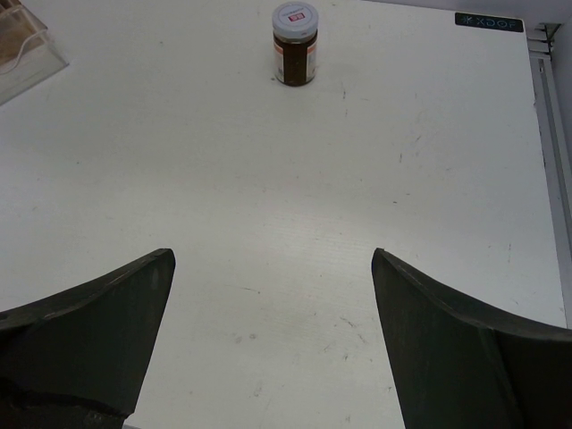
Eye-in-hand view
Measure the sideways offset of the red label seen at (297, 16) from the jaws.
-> Right by 0.7 inches.
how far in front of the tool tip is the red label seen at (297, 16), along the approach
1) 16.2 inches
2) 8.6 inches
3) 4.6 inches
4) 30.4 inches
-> 1
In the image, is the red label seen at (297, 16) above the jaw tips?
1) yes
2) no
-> 1
